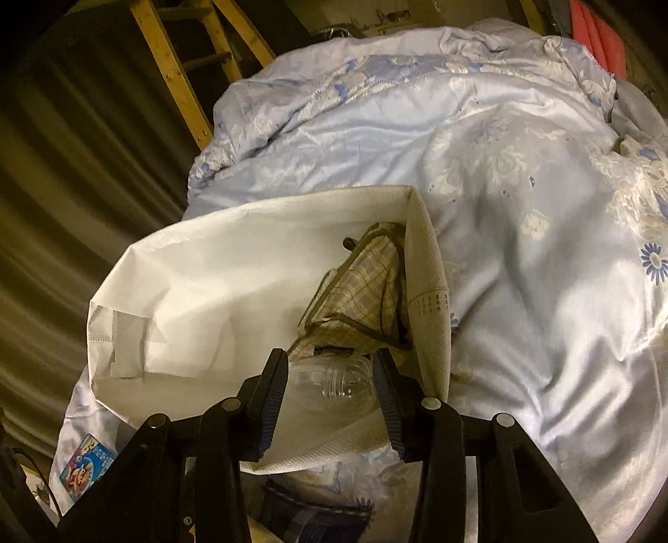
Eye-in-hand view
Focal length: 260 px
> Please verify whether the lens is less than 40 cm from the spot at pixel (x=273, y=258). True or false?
True.
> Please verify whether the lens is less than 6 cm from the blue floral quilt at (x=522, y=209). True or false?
False.
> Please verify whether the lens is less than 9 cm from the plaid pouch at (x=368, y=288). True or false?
False.
